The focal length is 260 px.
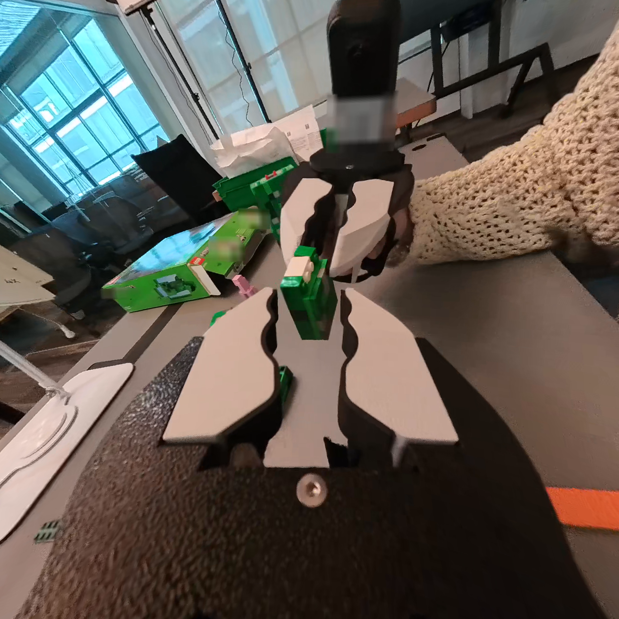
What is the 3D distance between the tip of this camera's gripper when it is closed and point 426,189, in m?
0.21

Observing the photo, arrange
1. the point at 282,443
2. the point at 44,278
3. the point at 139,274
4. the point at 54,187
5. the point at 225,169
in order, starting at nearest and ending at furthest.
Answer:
the point at 282,443 → the point at 44,278 → the point at 139,274 → the point at 225,169 → the point at 54,187

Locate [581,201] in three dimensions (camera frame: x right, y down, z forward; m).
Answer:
(0.234, -0.093, 0.224)

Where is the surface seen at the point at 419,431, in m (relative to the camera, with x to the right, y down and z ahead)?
(0.027, 0.030, 0.064)

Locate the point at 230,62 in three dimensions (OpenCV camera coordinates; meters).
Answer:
(-1.034, -3.251, 3.421)

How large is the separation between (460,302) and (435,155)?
0.49 meters

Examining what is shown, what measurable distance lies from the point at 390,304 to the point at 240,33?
4600mm

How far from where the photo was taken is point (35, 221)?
14.169 ft

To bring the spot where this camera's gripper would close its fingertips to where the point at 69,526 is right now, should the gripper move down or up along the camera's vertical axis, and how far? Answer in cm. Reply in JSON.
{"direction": "down", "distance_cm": 4.9}

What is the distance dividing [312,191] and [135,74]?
4892mm

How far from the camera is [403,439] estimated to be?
62 millimetres

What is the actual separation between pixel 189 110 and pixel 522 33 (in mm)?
3909

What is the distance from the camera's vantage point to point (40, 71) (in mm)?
3675

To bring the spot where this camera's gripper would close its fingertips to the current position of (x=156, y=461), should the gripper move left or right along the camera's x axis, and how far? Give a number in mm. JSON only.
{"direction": "left", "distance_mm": 34}

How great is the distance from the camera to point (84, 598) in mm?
38

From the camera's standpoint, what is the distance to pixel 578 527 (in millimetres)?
129

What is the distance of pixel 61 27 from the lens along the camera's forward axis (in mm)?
3202

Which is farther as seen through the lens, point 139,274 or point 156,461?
point 139,274

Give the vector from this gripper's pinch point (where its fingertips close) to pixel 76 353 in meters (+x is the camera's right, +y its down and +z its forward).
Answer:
(-2.154, 0.413, 2.258)

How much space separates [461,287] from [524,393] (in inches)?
4.87

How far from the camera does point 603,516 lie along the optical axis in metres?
0.12

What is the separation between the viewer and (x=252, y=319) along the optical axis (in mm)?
102

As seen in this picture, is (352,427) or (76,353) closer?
(352,427)

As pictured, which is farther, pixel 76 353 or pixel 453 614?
pixel 76 353

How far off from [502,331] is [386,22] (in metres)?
0.23

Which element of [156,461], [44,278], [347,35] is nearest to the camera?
[156,461]

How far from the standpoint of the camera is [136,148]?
422.5cm
